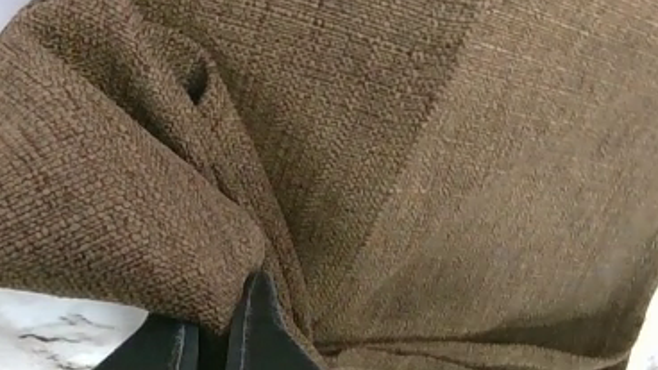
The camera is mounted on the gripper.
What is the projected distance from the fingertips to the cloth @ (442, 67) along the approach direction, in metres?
0.042 m
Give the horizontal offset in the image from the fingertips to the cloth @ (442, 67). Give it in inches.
Right: 1.9 in
